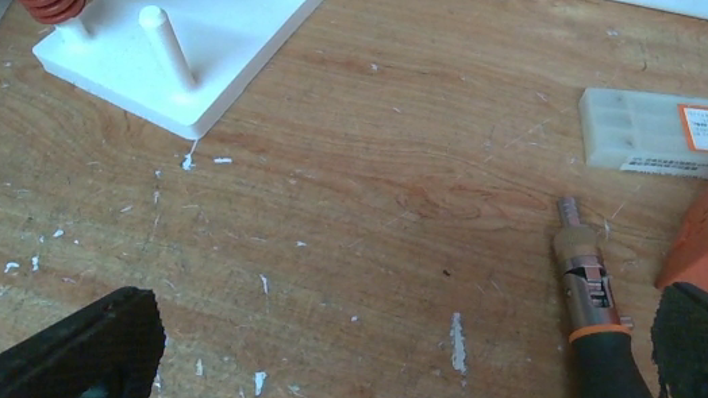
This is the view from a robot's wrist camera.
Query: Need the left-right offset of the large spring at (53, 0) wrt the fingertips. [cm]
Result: left 19.0
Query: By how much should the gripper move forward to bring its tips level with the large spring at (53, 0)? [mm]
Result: 203
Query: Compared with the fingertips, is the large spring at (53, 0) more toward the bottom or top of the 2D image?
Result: top
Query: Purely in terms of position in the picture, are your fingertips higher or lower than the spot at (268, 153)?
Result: lower
